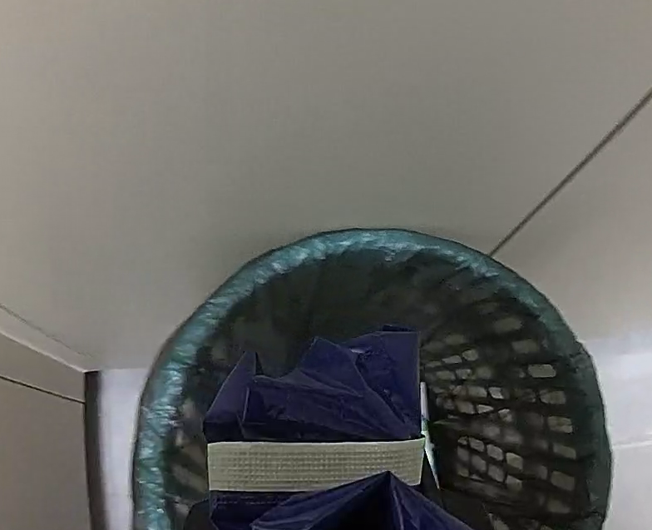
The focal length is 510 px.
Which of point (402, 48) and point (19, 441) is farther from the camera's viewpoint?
point (19, 441)

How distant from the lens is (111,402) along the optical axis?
706 millimetres

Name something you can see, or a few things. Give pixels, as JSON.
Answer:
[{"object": "teal mesh waste basket", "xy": [547, 334]}]

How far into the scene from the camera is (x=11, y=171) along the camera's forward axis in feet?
0.667

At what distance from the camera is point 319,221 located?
0.294m

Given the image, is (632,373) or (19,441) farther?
(632,373)

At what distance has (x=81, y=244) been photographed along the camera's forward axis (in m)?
0.285

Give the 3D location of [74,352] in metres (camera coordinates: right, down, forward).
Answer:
(-0.293, 0.093, 0.539)

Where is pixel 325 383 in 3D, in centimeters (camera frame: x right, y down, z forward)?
(0.0, 2.3, 9.6)

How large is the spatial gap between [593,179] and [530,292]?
3.22 inches

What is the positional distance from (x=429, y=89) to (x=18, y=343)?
48.0 cm

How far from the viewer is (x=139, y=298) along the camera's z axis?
0.392 m

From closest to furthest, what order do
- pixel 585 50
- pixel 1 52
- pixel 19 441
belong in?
1. pixel 1 52
2. pixel 585 50
3. pixel 19 441

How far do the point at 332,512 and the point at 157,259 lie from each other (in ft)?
0.891

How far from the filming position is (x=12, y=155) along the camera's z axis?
0.191m

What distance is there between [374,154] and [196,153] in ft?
0.261

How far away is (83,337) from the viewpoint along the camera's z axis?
480mm

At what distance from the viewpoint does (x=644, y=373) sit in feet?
2.708
